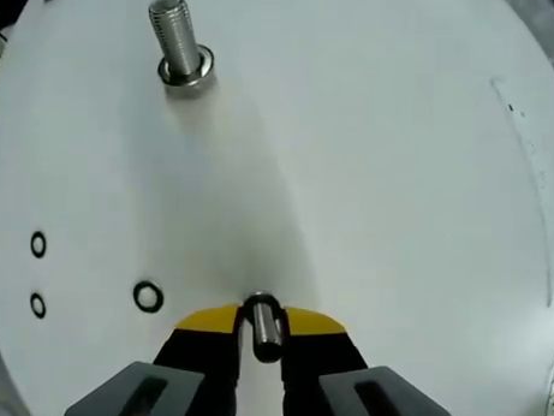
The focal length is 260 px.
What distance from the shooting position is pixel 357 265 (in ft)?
0.448

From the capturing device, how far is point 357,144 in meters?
0.148

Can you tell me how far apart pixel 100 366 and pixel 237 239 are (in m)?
0.125

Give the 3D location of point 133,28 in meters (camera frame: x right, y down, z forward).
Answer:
(-0.115, -0.150, 0.148)

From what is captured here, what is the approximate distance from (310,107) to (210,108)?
0.201ft

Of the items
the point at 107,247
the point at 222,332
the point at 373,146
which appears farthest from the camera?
the point at 373,146

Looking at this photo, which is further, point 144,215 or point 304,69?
point 304,69

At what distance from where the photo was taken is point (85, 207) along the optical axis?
0.125 metres

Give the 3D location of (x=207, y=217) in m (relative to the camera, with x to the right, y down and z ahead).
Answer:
(-0.037, 0.005, 0.132)

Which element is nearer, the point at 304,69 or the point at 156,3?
the point at 156,3

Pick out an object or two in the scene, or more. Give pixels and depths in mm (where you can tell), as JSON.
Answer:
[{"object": "small bolt", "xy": [266, 328]}, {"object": "large bolt", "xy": [178, 39], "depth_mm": 99}]

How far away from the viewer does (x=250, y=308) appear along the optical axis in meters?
0.124

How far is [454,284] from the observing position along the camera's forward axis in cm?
14.2

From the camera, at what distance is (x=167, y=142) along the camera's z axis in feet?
0.447

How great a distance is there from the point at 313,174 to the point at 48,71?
247 millimetres

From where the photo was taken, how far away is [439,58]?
175mm

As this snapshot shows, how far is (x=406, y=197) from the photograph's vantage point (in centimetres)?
14.6
